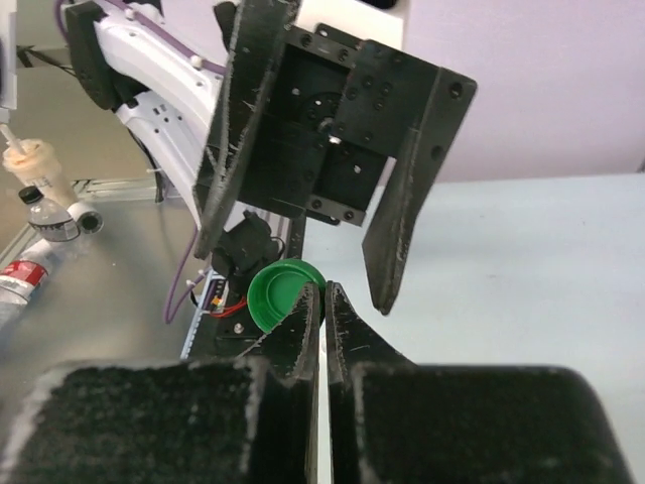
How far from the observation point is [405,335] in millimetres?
569

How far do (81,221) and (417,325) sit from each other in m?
0.68

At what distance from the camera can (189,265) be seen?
0.72 metres

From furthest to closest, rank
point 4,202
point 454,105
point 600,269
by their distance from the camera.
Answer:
point 4,202 → point 600,269 → point 454,105

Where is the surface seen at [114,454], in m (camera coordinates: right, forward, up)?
(-0.016, 0.030, -0.016)

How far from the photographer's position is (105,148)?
1082 mm

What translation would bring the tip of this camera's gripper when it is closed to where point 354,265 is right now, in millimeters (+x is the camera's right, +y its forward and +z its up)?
(48, 526, -19)

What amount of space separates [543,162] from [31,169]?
1013mm

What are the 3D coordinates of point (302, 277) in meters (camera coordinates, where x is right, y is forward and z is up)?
(-0.010, 0.156, -0.013)

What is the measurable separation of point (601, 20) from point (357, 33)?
0.65 meters

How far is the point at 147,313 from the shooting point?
0.65m

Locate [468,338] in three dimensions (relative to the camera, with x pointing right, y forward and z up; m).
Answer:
(0.199, 0.555, -0.132)

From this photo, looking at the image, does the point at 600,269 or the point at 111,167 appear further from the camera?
the point at 111,167

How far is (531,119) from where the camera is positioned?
751 millimetres

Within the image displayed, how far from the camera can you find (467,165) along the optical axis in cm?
83.5

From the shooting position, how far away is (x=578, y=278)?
604 mm

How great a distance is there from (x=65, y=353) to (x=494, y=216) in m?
0.76

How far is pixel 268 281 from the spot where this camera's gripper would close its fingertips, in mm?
25

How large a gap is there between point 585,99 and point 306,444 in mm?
863

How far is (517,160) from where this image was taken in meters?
0.82

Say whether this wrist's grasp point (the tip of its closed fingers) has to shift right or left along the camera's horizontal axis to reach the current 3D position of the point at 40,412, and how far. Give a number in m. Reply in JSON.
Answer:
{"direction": "left", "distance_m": 0.022}

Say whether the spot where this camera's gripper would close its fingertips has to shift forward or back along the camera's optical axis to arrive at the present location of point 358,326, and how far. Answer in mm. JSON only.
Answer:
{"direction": "back", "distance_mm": 51}

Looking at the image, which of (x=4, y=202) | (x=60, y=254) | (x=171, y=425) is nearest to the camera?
(x=171, y=425)

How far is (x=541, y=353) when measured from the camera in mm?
527

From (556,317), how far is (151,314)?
2.055 ft

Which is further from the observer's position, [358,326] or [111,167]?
[111,167]

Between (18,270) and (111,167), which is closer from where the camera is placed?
(18,270)
